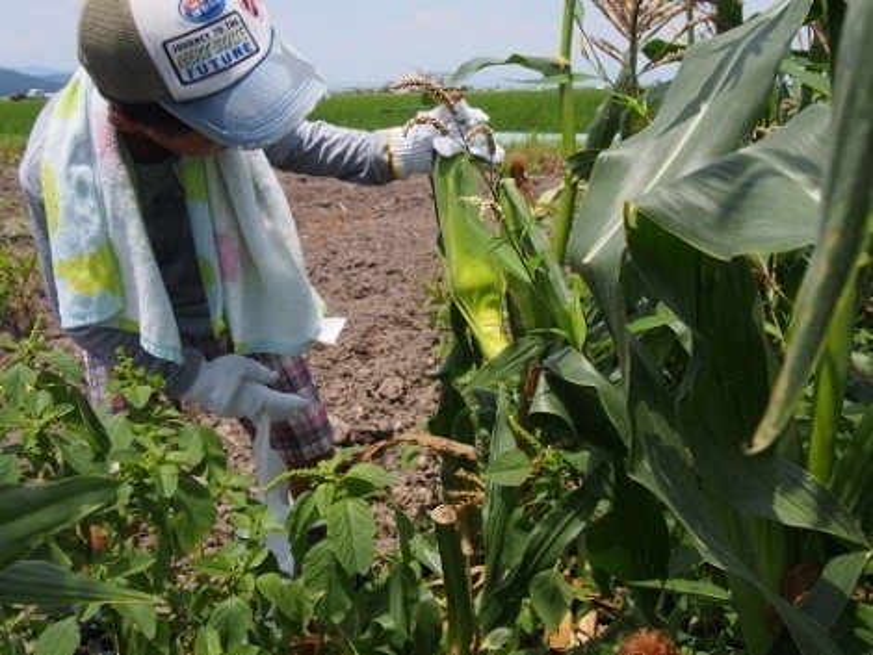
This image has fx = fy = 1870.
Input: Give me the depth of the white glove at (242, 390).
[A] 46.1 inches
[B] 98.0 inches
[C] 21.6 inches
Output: [B]
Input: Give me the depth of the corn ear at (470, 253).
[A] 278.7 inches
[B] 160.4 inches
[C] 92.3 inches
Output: [C]
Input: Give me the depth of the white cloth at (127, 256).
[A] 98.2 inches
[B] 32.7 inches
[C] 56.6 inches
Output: [A]
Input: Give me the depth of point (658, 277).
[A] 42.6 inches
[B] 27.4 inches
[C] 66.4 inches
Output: [C]
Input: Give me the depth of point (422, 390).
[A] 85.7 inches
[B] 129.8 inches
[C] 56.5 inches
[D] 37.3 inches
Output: [B]
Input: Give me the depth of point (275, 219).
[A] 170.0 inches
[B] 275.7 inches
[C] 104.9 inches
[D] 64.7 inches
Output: [C]
